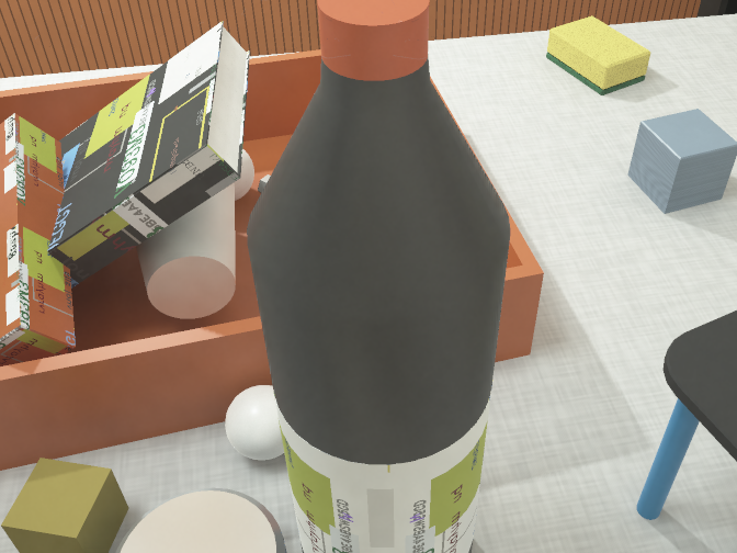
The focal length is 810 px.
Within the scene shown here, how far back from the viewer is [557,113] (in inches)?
28.97

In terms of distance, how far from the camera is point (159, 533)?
16.11 inches

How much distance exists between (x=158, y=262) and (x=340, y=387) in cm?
27.5

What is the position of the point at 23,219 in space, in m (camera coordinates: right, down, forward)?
(-0.201, -0.033, 0.483)

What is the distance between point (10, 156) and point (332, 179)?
0.354 m

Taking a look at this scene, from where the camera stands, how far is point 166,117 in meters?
0.505

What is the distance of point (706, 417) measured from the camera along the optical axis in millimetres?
329

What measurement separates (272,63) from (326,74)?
46.1 centimetres

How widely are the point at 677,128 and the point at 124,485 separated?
0.470 meters

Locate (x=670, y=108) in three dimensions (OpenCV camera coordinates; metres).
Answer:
(0.281, -0.157, 0.738)

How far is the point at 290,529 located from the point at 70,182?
0.266 m

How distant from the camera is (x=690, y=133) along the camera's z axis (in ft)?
2.013

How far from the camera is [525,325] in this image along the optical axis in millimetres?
507

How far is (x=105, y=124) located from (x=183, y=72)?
0.240 ft

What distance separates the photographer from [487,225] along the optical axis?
251 millimetres

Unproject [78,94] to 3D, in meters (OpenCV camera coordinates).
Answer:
(-0.226, -0.142, 0.646)

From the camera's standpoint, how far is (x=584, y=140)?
2.308 feet

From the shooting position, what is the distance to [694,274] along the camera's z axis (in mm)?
579
